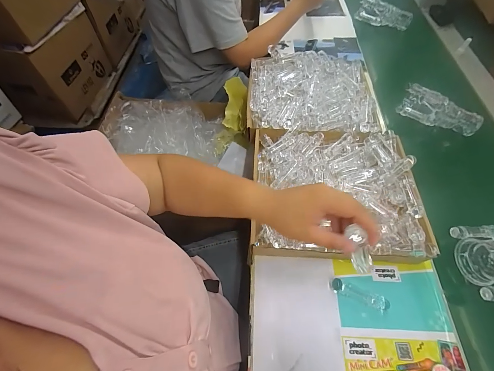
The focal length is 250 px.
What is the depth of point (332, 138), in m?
0.46
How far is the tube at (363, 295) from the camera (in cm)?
42.3
